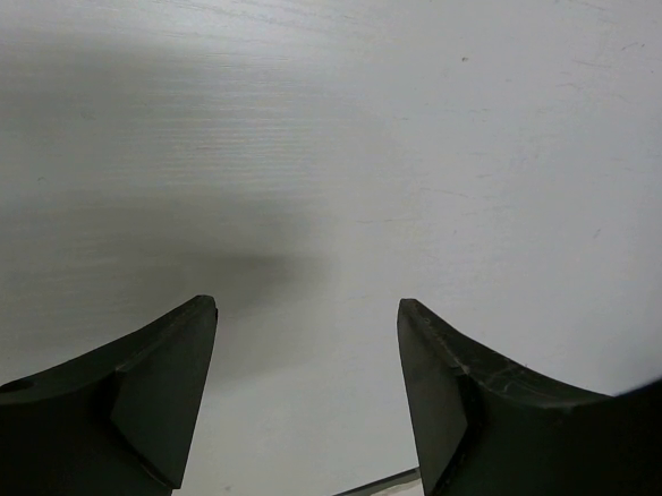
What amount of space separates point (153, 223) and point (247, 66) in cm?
6.6

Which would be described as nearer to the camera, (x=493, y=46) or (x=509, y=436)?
(x=509, y=436)

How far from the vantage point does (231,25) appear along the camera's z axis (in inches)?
5.65

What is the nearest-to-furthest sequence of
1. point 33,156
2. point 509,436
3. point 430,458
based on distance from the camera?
point 509,436 → point 430,458 → point 33,156

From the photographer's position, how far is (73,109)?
0.444 feet

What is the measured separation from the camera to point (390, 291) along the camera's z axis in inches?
9.28

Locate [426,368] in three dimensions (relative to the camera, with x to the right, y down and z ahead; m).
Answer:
(0.023, 0.029, 0.108)

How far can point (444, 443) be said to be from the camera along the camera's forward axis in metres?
0.092

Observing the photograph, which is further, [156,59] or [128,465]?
[156,59]

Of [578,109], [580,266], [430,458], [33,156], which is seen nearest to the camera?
[430,458]

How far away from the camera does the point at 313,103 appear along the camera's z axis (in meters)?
0.168

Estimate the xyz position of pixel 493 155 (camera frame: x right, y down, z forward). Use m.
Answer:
(0.079, -0.045, 0.220)

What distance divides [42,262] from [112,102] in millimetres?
62

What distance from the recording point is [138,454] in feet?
0.289

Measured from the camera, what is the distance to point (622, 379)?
439 millimetres

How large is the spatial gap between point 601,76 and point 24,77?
0.809 ft

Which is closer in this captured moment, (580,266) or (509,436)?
(509,436)

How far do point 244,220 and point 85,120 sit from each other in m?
0.065

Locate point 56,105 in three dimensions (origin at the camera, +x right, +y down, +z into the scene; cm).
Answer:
(-8.4, -4.3, 13.3)

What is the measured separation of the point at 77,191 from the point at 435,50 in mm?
144

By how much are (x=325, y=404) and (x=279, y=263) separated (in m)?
0.109

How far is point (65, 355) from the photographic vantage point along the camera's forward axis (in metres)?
0.174

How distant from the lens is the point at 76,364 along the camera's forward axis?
0.287 feet
